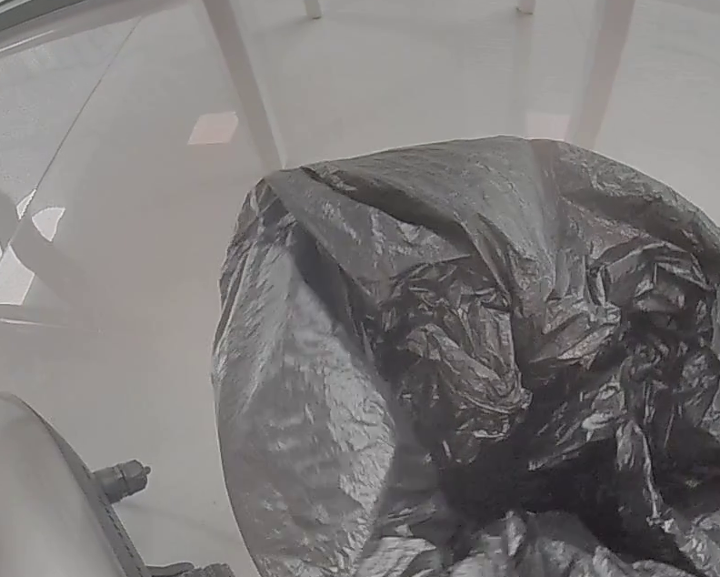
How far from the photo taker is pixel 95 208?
56.8 cm

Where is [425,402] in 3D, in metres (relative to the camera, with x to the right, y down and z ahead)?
(0.026, 0.043, 0.183)

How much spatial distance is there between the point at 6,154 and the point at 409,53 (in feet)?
2.239

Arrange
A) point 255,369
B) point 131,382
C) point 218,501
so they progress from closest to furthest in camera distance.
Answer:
point 255,369
point 218,501
point 131,382

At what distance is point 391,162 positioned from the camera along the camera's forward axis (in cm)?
19.7

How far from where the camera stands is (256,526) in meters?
0.129

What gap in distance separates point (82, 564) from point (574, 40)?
0.830 m

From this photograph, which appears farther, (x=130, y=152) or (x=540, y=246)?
(x=130, y=152)

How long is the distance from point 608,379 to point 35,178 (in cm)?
77.0

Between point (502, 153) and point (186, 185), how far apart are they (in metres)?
0.459

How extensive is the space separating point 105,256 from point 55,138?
325mm

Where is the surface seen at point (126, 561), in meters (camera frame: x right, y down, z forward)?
(-0.098, 0.121, 0.167)

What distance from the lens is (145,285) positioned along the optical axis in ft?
1.611

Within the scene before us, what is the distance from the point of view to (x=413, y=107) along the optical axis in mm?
605

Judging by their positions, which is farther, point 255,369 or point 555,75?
point 555,75

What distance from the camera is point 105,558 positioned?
15.2 cm

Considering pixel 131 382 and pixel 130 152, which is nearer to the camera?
pixel 131 382

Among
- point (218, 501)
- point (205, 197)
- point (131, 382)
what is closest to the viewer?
point (218, 501)

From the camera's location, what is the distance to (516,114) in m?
0.588

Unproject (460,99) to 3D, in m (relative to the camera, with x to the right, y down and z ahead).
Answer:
(0.133, -0.235, 0.608)

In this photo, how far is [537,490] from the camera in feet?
0.635

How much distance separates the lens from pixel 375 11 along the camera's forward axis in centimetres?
74.2

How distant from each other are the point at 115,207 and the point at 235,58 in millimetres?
262
